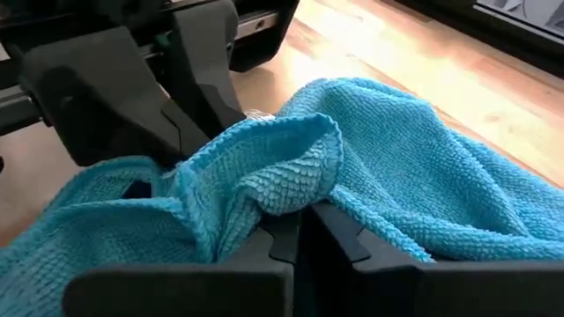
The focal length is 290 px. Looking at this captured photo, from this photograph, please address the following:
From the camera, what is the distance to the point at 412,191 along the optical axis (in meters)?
0.133

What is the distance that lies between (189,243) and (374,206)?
7.2 cm

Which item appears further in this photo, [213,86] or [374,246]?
[213,86]

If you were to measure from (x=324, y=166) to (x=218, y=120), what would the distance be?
0.167 ft

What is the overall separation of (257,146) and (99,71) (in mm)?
62

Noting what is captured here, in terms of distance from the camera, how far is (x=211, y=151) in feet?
0.298

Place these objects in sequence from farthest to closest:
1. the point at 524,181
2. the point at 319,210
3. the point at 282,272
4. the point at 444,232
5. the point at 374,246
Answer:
the point at 524,181 → the point at 444,232 → the point at 319,210 → the point at 374,246 → the point at 282,272

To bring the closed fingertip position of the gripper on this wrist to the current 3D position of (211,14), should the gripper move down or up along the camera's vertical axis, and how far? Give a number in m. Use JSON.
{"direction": "up", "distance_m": 0.075}

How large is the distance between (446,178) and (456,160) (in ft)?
0.035

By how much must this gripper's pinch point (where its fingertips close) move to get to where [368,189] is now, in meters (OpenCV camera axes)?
(0.027, -0.005, 0.014)

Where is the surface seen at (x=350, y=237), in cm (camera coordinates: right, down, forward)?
(1.7, 1.9, 6.9)

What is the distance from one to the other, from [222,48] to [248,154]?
0.050 meters

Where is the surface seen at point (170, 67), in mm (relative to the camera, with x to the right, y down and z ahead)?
(-45, -37, 118)

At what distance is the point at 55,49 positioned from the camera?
0.302 ft

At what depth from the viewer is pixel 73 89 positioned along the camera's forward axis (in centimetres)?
9.9

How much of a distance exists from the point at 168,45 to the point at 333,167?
81mm

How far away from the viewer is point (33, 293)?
0.284 feet

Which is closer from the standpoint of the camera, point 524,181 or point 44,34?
point 44,34

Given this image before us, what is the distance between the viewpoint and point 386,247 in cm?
6.5

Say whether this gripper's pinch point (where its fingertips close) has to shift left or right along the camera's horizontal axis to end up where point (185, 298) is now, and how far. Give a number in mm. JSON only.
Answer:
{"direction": "left", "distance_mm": 22}

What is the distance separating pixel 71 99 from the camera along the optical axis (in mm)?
102

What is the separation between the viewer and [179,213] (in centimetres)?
8.8

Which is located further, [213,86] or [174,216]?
[213,86]

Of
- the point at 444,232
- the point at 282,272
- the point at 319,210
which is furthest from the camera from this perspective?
the point at 444,232

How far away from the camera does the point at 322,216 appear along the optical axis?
8.2cm

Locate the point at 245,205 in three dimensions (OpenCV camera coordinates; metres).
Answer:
(-0.010, 0.014, 0.081)

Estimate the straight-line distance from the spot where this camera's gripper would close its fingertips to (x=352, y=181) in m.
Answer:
0.027
